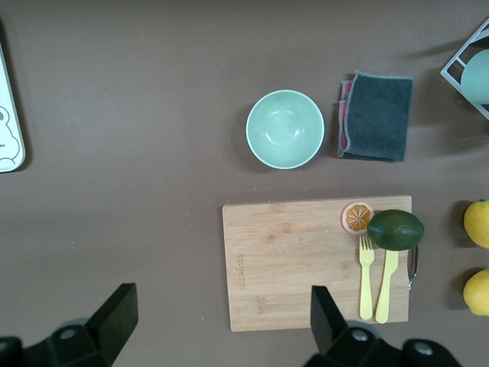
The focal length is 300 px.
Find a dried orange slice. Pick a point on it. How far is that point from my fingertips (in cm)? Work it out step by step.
Where the fingertips would meet: pixel (226, 292), depth ~ 16.4 cm
Dried orange slice: pixel (357, 214), depth ~ 50.6 cm
Forward = object depth - fingertip depth = 50.6 - 16.4 = 34.2 cm
Right of the fingertips ~ 20.1 cm
Down from the fingertips ~ -0.9 cm
Straight-line distance = sqrt(forward**2 + right**2 + down**2) = sqrt(34.2**2 + 20.1**2 + (-0.9)**2) = 39.7 cm
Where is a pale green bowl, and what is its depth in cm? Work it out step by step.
Location: (286, 122)
Opposite edges: (246, 129), (324, 129)
Apparent size = 324 - 246 = 78 px
True size ~ 11.9 cm
Distance from the camera = focal length * true size / apparent size = 300 * 11.9 / 78 = 45.8 cm
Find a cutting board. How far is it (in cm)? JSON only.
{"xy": [287, 248], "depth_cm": 51.9}
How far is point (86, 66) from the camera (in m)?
0.489
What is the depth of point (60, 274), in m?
0.542
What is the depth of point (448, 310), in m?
0.551
